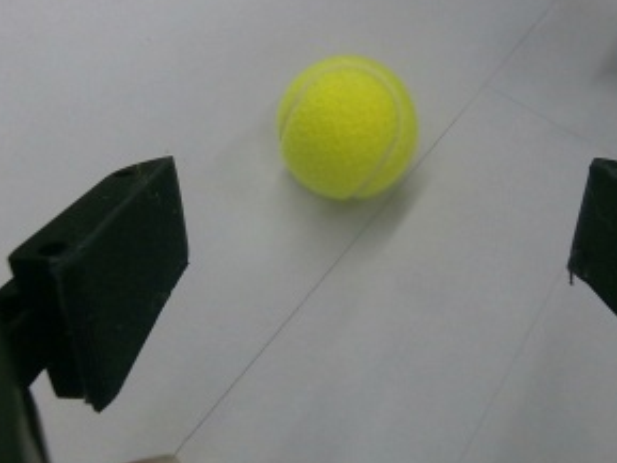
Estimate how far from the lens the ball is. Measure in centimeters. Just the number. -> 19.4
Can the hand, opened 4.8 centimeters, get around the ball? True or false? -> false
